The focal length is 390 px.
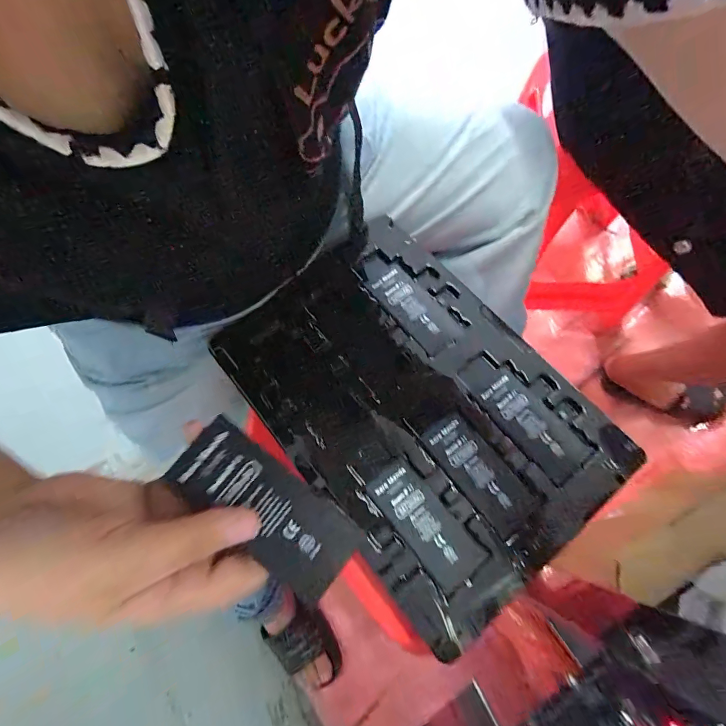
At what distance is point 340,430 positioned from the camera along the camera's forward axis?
34.3cm

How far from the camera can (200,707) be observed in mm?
768

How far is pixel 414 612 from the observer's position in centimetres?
28.9

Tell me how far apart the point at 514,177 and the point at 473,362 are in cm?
23.6

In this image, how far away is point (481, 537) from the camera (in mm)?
305

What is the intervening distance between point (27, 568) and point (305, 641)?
67.5 cm

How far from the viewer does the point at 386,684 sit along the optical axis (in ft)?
2.355

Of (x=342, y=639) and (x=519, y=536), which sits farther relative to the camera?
(x=342, y=639)

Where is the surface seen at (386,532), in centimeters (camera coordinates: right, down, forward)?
(1.9, 13.5, 31.1)

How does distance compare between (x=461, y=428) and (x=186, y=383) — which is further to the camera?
(x=186, y=383)

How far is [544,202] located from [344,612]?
76.6cm

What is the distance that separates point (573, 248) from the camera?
102.5 centimetres

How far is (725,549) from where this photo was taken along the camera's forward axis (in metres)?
0.503

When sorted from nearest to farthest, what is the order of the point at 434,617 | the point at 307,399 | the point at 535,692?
the point at 434,617 < the point at 307,399 < the point at 535,692

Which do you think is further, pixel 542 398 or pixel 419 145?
pixel 419 145

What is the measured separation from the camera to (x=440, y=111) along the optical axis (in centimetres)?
40.9

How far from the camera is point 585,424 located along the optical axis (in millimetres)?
327

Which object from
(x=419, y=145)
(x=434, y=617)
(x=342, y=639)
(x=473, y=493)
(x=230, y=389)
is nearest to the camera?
(x=434, y=617)

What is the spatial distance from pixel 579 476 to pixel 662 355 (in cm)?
72.1

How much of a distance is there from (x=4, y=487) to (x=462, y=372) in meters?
0.315

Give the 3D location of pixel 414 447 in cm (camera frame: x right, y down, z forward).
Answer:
(4.3, 7.1, 33.0)

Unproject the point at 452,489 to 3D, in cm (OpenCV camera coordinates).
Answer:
(7.3, 10.3, 31.8)

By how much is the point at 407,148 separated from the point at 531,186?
151 mm
